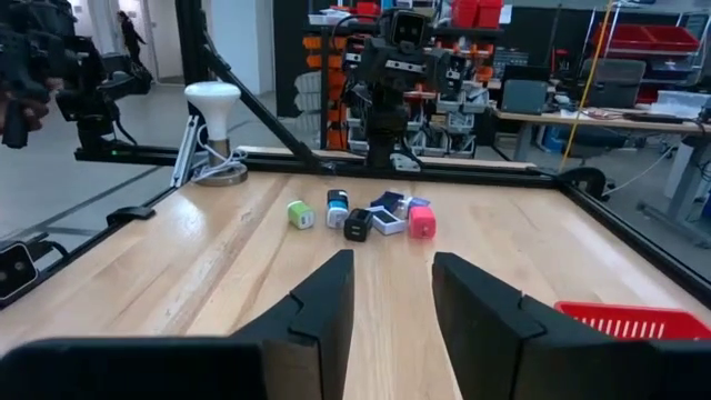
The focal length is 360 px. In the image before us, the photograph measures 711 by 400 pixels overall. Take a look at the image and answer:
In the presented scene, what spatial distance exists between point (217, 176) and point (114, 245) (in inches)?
9.19

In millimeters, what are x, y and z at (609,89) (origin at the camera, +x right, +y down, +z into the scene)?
(2051, -916, 2898)

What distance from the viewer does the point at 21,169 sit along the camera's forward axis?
2.99 meters

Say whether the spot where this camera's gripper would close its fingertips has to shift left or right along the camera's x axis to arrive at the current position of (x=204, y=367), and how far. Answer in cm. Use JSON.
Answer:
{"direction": "left", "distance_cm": 2.6}

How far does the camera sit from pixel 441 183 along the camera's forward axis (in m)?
0.73

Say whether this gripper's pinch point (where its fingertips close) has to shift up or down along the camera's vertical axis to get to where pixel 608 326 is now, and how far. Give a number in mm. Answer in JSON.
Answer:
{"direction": "down", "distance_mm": 85}

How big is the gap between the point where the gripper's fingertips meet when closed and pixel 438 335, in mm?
260

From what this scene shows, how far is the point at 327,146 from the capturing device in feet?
9.29

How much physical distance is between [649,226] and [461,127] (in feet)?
5.38

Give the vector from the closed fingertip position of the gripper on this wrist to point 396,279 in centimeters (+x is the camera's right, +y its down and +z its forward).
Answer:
(3.4, 7.1, 30.9)

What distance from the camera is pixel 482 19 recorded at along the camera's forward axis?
2.08 meters

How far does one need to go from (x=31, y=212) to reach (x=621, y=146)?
4294 mm

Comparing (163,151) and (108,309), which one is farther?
(163,151)

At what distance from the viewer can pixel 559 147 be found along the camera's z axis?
141.81 inches

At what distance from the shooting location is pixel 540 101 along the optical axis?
2.13 m

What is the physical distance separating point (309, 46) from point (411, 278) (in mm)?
2546

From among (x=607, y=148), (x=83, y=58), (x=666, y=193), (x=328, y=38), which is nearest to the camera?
(x=83, y=58)

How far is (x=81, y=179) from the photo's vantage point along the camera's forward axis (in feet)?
9.41

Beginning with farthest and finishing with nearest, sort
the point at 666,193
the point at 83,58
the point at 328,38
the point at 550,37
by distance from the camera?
the point at 550,37 → the point at 666,193 → the point at 328,38 → the point at 83,58

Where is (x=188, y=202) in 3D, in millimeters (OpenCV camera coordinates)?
(-276, 1, 585)

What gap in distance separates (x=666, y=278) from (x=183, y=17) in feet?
2.73

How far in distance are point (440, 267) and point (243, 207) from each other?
525mm

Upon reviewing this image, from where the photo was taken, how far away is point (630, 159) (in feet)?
12.16

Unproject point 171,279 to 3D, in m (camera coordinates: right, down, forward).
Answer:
(-0.206, 0.086, 0.398)

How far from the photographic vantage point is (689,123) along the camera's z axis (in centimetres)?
213.6

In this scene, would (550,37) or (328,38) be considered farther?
(550,37)

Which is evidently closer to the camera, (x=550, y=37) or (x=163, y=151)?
(x=163, y=151)
